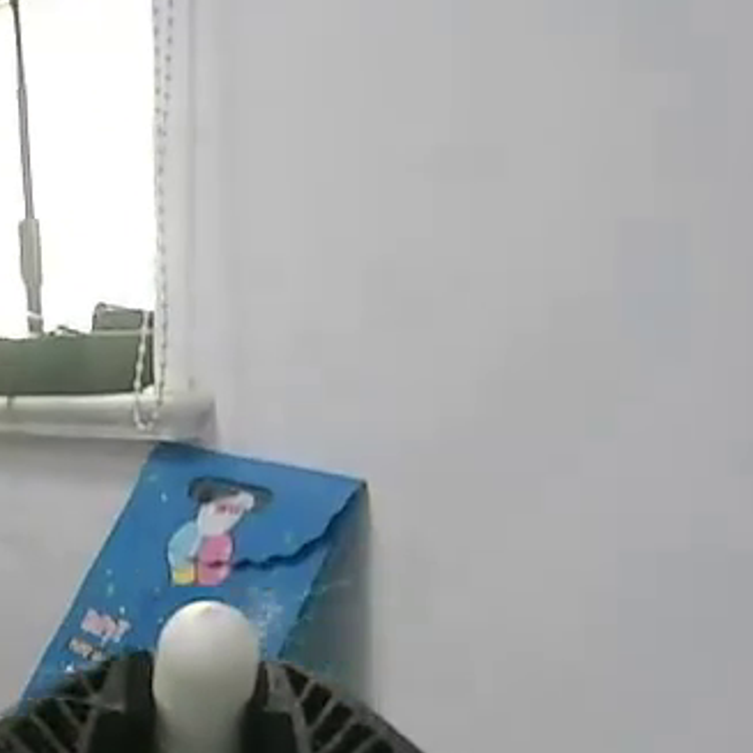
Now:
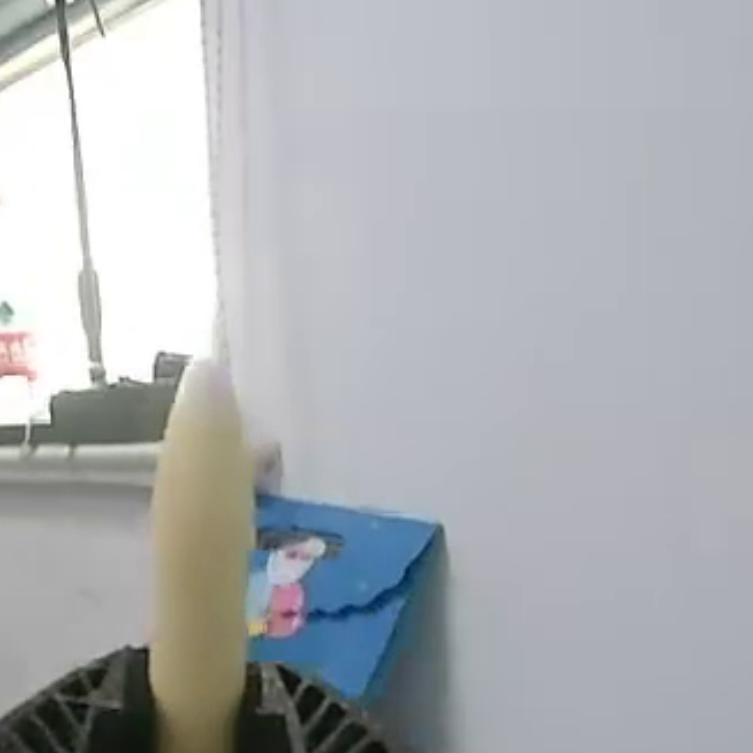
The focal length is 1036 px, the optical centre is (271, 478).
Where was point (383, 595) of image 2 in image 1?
[307, 546]
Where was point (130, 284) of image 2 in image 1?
[71, 236]
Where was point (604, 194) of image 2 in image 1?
[536, 166]
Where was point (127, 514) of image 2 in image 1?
[63, 466]
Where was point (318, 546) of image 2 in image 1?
[248, 500]
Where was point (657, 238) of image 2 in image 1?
[584, 211]
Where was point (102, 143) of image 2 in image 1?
[48, 92]
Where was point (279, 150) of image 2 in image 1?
[226, 108]
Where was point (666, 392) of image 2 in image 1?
[585, 359]
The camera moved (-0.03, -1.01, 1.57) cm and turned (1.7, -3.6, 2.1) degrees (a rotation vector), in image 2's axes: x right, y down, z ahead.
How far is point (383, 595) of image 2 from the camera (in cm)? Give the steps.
Same point in image 1: (307, 546)
Lens distortion: small
Corrected for the turn = (307, 546) rotated by (-1.7, 3.6, -2.1) degrees = (376, 575)
Parallax in y = 575 - 595 = -20 px
Pixels from centre = 575 - 478 = 97 px
Depth = (focal length · move down - pixels from centre · move ahead) / parallax = (1036 · (-1.01) - 97 · 1.57) / (-20) = (-1046.36 - 152.29) / (-20) = -1198.65 / (-20) = 59.9 cm
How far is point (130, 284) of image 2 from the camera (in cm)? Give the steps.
Same point in image 1: (71, 236)
Lens distortion: small
Corrected for the turn = (71, 236) rotated by (-1.7, 3.6, -2.1) degrees = (131, 277)
Parallax in y = 277 - 284 = -7 px, too small to triangulate
Depth by eye ≈ 95.1 cm
